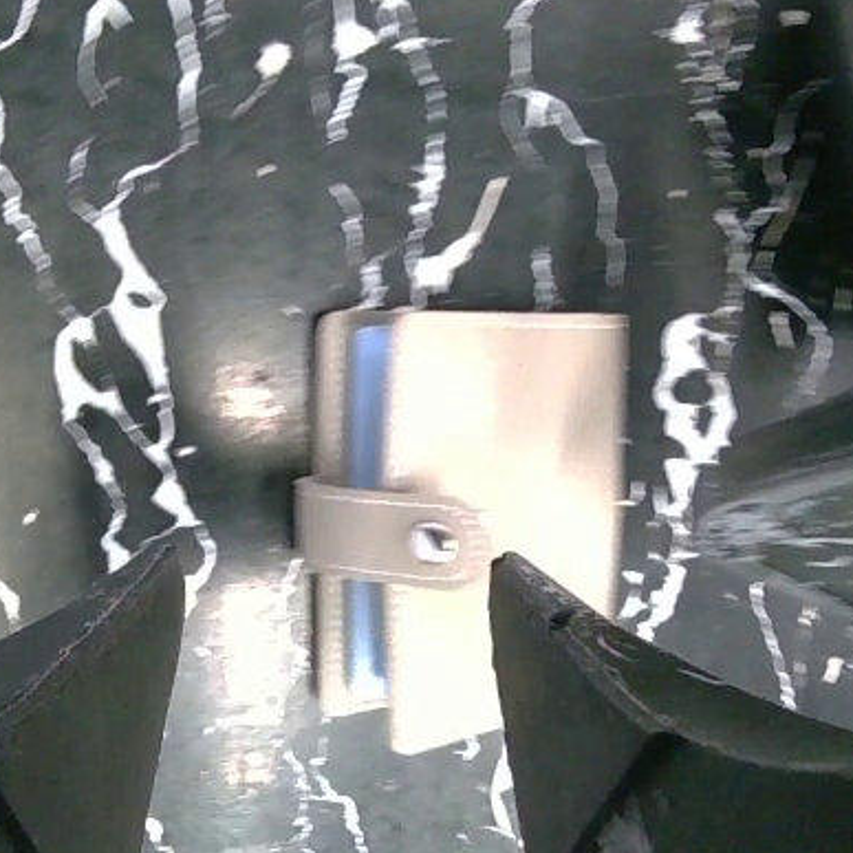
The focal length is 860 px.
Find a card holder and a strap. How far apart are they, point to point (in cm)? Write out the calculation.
Card holder: pixel (503, 402), depth ≈ 20.8 cm
Strap: pixel (366, 534), depth ≈ 20.3 cm
Gap across the image ≈ 4.6 cm
Depth gap = 20.8 − 20.3 = 0.5 cm
Straight-line distance = √(gap across the image² + depth gap²) = √(4.6² + 0.5²) = 4.6 cm
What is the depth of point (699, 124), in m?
0.241
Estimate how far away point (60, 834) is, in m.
0.088
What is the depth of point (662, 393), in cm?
24.8
